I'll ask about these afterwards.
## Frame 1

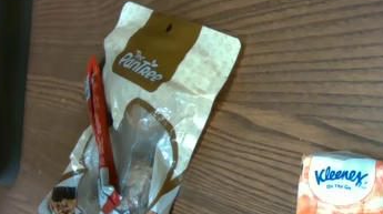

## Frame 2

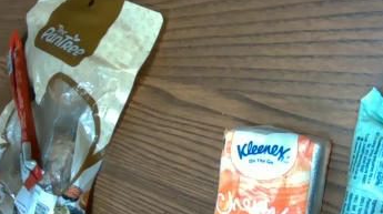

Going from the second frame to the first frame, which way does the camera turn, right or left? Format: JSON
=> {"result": "left"}
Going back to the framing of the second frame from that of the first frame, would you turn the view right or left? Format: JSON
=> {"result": "right"}
